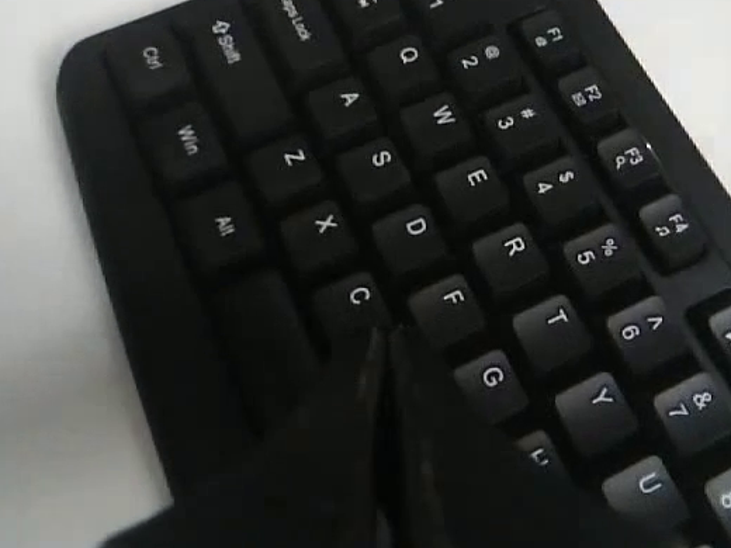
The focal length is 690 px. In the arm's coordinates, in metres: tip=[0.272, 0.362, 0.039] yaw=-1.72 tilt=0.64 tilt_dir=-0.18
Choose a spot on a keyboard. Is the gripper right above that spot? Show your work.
Keyboard: pixel (406, 128)
Going straight down, the gripper lands at: (375, 416)
Error right in the image ≈ 0.007 m
Error up in the image ≈ 0.069 m
Image right, in the arm's axes = (cos(yaw), sin(yaw)) = (cos(-1.72), sin(-1.72)) = (-0.149, -0.989)
Image up, in the arm's axes = (-sin(yaw), cos(yaw)) = (0.989, -0.149)
Move = error right * image right + error up * image up = 0.007 * (-0.149, -0.989) + 0.069 * (0.989, -0.149) = (0.067, -0.017) m
Goal = tip + move = (0.272, 0.362) + (0.067, -0.017) = (0.339, 0.345) m
Distance to move = sqrt(0.067^2 + (-0.017)^2) = 0.069 m
Lined up (within 0.02 m)? 0.069 >= 0.02, so no
